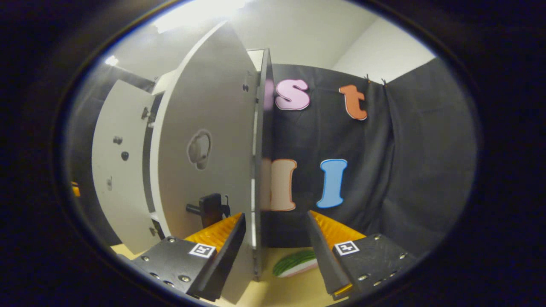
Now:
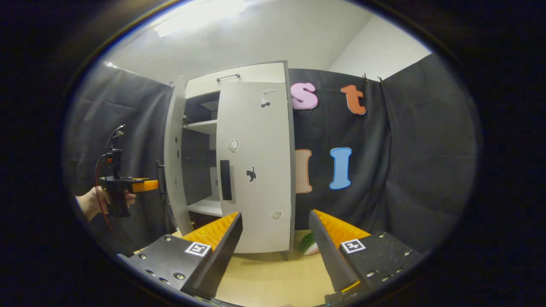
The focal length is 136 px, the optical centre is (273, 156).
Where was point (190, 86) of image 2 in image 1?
[162, 79]
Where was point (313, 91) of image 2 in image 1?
[304, 89]
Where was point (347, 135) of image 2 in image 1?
[343, 144]
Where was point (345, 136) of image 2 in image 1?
[340, 145]
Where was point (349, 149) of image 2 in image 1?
[344, 161]
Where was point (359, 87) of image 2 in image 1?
[360, 88]
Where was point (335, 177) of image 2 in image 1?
[324, 193]
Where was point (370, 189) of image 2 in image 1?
[365, 208]
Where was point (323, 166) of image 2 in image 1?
[310, 180]
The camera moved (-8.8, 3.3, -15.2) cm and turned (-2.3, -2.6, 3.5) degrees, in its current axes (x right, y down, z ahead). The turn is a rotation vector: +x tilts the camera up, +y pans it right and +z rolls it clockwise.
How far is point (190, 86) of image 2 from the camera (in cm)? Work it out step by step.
Match in image 1: (162, 79)
Lens distortion: too large to triangulate
Depth by eye ≈ 54.2 cm
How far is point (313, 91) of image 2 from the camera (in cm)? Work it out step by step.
Match in image 1: (304, 89)
Lens distortion: too large to triangulate
Depth by eye ≈ 81.0 cm
